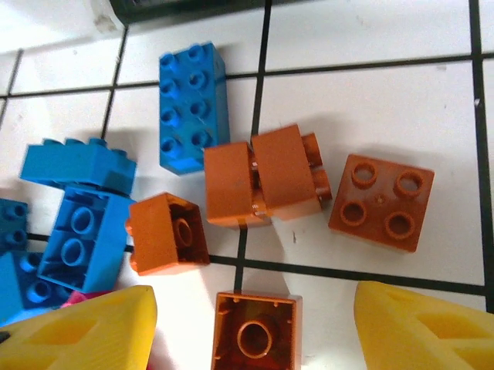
Is the blue lego at pixel [193, 81] located up or down from the blue brick at pixel [55, 165], as seen in the picture? Answer: up
Which way should someone move the orange brick at pixel [381, 200] so it appears centred left-to-right in the photo, with the camera unchanged? Answer: left
The blue brick at pixel [55, 165] stays put; if you carried the orange brick at pixel [381, 200] there, would you move it right or left across the image? Answer: left
Does moving the gripper forward 0.2 m result in the fingertips passing the blue brick at pixel [55, 165]? Write 1 for yes and 0 for no. Answer: 1
So in this shot, is the orange brick at pixel [381, 200] right or left of the blue lego at pixel [193, 81]? Answer: right
